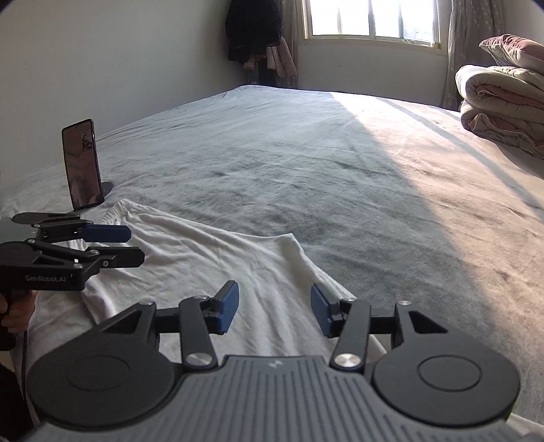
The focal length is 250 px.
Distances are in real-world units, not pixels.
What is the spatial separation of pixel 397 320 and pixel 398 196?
0.308 metres

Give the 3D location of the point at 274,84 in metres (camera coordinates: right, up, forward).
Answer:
(0.011, 1.505, 2.409)

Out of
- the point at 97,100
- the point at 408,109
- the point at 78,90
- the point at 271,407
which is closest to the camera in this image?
the point at 271,407

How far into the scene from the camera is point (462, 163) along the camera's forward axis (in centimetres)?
43.8

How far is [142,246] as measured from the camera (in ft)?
0.865

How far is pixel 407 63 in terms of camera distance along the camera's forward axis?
1.772 m

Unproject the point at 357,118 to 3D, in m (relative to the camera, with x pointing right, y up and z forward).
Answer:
(0.276, 0.354, 0.750)

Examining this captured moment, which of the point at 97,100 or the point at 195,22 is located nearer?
the point at 97,100

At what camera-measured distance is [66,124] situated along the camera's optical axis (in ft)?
3.726

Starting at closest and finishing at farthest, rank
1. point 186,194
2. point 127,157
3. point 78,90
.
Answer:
1. point 186,194
2. point 127,157
3. point 78,90

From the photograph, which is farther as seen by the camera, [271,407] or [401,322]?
[401,322]

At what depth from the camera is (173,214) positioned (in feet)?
1.104

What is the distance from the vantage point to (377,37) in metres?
1.837

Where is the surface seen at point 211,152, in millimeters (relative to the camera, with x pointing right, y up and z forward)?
(-135, 161, 533)

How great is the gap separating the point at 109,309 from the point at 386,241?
0.961 feet

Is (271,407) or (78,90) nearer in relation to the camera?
(271,407)

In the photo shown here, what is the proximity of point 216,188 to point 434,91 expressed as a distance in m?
2.417

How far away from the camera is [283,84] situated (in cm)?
239.7

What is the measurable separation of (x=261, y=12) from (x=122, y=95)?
5.057 feet

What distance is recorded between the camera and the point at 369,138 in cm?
56.4

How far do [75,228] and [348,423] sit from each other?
0.280 meters

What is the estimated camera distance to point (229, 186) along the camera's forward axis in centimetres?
38.9

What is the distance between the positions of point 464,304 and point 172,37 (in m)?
2.373
